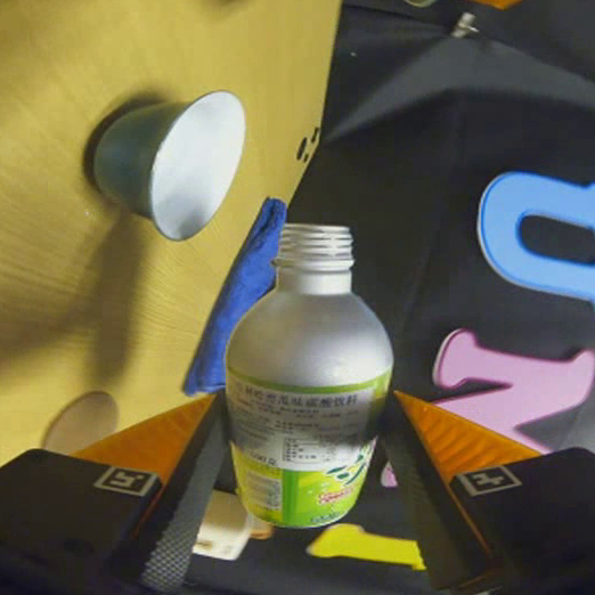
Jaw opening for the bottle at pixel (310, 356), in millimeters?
About 58 millimeters.

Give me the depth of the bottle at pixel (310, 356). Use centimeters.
About 10.9 centimeters.

